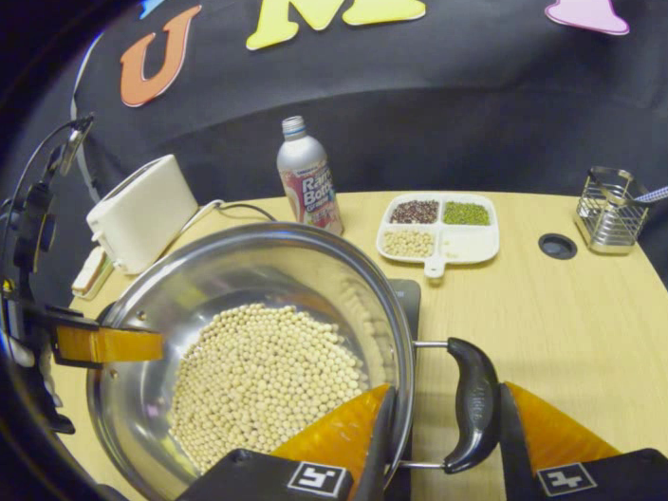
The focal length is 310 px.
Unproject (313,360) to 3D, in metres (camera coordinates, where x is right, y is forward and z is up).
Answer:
(-0.019, 0.211, -0.088)

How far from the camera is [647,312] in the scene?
7.45 inches

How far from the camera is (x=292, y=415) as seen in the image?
17.9cm

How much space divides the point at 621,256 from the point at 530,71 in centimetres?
36.9

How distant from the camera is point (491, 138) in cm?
45.2

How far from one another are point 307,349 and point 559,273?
11.04 inches

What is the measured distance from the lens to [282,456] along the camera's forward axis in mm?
80

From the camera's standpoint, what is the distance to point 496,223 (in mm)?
349

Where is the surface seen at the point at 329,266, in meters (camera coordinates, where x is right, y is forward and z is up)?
(-0.003, 0.213, -0.012)

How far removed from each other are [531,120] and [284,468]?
22.88 inches

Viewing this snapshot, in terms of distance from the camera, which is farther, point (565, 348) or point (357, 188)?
point (357, 188)

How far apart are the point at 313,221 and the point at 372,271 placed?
0.802 ft

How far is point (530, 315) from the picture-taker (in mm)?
244

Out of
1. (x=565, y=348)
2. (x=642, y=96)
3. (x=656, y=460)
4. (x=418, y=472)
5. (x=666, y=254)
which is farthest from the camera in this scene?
(x=666, y=254)

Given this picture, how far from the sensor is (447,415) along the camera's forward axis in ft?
0.63

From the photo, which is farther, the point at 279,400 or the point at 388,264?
the point at 388,264

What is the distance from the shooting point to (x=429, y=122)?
1.548 feet

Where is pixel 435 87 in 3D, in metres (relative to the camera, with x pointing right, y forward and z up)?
(0.139, 0.424, 0.311)

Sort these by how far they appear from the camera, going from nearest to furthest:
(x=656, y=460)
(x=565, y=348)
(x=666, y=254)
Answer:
(x=656, y=460)
(x=565, y=348)
(x=666, y=254)

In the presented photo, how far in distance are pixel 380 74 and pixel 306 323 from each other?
45.1cm

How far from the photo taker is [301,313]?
243mm

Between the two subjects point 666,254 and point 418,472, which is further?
point 666,254

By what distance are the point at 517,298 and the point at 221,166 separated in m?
0.65
